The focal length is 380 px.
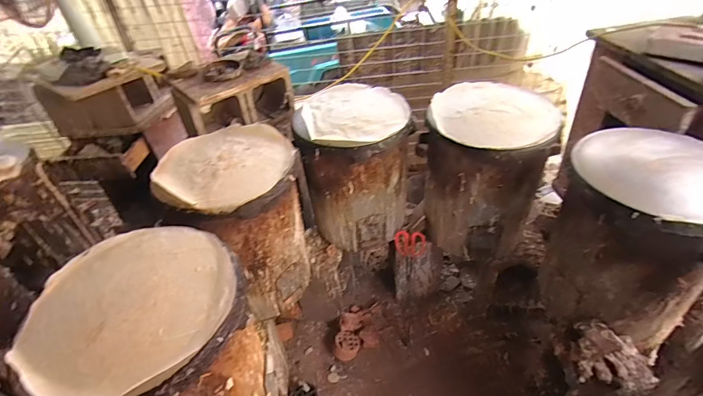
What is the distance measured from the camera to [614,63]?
120.6 cm

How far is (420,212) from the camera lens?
139.3 centimetres

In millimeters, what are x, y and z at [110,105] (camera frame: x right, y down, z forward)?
(-916, -350, 1434)

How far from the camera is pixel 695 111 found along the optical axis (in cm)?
97.7

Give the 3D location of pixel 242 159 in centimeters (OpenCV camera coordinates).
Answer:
(-29.5, -10.5, 102.0)

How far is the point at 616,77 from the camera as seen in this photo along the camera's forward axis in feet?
3.958

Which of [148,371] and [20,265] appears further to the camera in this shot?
[20,265]

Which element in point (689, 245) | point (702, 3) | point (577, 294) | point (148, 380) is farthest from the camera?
point (702, 3)

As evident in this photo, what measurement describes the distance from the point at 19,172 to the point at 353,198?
0.998m

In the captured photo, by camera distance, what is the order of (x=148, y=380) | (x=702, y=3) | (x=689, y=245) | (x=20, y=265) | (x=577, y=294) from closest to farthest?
1. (x=148, y=380)
2. (x=689, y=245)
3. (x=577, y=294)
4. (x=20, y=265)
5. (x=702, y=3)

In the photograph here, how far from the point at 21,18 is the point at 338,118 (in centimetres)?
118.0

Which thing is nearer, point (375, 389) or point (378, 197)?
point (378, 197)

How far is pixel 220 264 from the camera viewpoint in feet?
2.427

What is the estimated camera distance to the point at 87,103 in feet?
4.644

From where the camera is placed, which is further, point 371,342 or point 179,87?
point 371,342

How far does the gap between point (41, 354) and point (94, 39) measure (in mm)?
1315

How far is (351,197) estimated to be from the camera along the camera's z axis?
1226 mm

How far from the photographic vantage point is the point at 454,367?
1.443m

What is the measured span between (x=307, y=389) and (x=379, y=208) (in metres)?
0.685

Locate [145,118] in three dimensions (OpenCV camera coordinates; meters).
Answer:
(-0.830, -0.319, 1.520)

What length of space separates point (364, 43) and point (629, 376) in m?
1.495

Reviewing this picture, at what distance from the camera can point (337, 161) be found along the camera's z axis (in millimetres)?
1109

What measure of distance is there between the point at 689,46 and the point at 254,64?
132.2 cm
